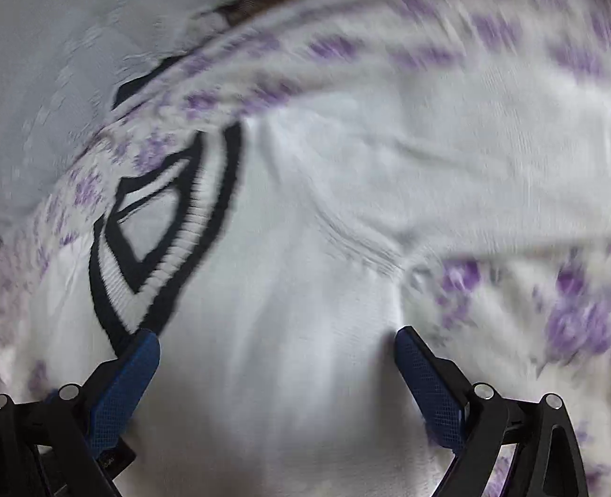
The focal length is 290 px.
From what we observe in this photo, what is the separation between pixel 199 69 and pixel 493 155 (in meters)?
0.34

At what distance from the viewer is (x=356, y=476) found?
92mm

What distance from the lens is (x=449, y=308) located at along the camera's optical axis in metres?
0.11

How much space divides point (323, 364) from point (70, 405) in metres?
0.10

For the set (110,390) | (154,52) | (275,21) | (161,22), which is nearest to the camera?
(110,390)

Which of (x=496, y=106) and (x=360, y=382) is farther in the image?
(x=496, y=106)

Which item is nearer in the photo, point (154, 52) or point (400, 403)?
point (400, 403)

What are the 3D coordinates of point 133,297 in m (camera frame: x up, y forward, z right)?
(-0.039, 0.198, -0.135)

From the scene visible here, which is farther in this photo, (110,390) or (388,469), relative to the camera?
(388,469)

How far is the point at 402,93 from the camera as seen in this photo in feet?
0.58

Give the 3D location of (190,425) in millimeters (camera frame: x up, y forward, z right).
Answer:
(-99, 131, -62)

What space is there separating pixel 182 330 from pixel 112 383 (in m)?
0.09

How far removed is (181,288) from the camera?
0.587 ft

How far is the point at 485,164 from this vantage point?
132 mm

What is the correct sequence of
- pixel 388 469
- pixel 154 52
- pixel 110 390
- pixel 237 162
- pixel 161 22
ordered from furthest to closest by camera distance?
pixel 154 52 > pixel 161 22 > pixel 237 162 > pixel 388 469 > pixel 110 390

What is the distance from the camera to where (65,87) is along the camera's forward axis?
0.38 meters

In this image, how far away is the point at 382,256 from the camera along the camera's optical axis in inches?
5.10

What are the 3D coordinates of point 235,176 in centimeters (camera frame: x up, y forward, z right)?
(5.3, 20.4, -5.0)

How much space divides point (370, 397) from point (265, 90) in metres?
0.26

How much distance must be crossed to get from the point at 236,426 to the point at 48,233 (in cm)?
50.0

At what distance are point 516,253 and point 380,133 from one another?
0.11 metres

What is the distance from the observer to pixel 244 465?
11.1 centimetres

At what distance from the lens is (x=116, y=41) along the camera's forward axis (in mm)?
354
